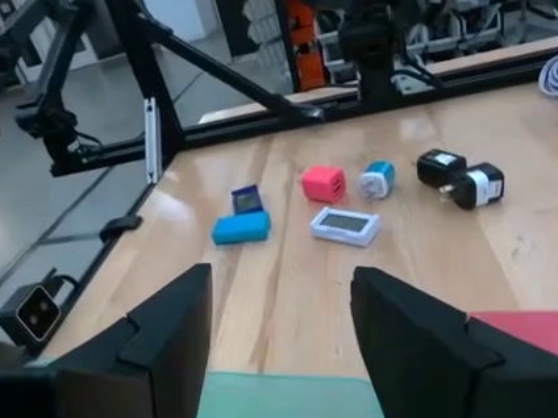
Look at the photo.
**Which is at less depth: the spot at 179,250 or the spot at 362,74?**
The spot at 179,250

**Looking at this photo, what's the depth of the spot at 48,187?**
Approximately 310.2 cm

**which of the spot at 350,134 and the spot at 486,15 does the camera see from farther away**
The spot at 486,15

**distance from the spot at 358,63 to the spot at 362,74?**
Approximately 1.7 cm

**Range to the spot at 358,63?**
Approximately 65.7 cm

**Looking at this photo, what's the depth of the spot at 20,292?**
Approximately 39.6 cm

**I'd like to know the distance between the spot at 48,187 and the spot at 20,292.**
Approximately 311.6 cm

